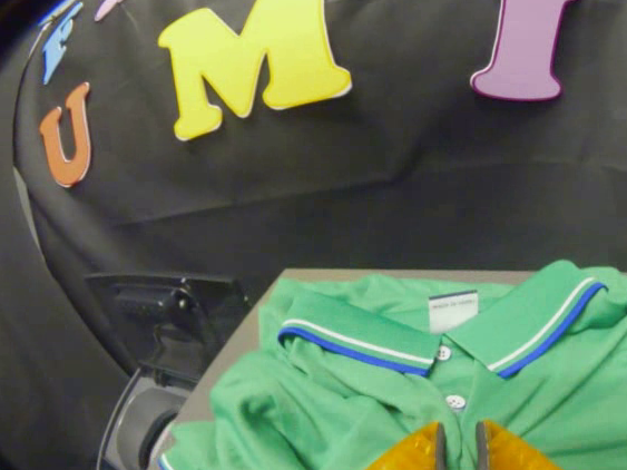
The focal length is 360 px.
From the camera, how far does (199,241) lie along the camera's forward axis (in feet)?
2.675

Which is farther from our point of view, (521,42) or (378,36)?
(378,36)

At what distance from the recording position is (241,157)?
0.666 m

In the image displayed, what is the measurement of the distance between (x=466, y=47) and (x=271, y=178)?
1.360ft

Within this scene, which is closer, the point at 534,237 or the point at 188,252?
the point at 534,237

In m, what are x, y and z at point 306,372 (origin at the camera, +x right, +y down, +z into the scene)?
(-0.008, 0.083, 0.184)

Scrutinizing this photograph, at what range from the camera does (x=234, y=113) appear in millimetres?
621

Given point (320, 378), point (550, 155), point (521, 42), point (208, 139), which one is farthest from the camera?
point (208, 139)

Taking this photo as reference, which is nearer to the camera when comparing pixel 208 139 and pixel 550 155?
pixel 550 155

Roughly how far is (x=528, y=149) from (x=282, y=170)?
42.1 cm

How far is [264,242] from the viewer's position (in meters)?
0.750

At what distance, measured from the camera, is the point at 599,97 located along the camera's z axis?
14.60 inches

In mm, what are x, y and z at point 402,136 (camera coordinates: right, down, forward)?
(128, -181, 541)

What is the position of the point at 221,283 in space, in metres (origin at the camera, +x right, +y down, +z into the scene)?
(-0.098, 0.051, 0.357)

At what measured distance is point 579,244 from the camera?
48.8cm

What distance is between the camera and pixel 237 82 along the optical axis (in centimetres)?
58.7

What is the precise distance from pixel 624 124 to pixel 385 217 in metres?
0.441

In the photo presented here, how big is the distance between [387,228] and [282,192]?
21.3cm

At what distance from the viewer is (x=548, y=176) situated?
47.3cm

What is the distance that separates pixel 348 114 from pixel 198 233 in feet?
1.478

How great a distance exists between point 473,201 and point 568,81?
10.97 inches

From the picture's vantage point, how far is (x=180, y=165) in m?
0.727

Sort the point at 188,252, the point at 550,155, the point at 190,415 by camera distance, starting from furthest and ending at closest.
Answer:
1. the point at 188,252
2. the point at 550,155
3. the point at 190,415
